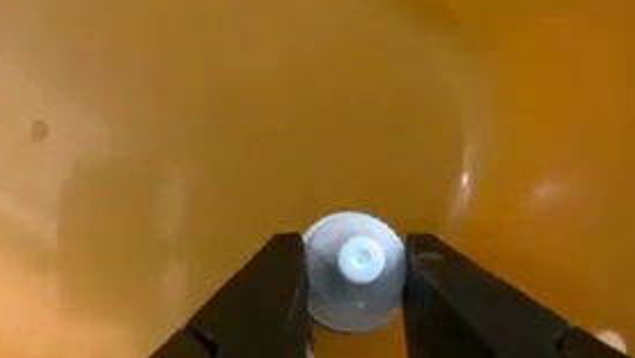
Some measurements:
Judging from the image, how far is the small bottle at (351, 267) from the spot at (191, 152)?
6.2 cm.
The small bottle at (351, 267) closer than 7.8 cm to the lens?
Nope.
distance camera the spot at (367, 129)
15.6 cm.
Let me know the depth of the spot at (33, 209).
15.5 cm.
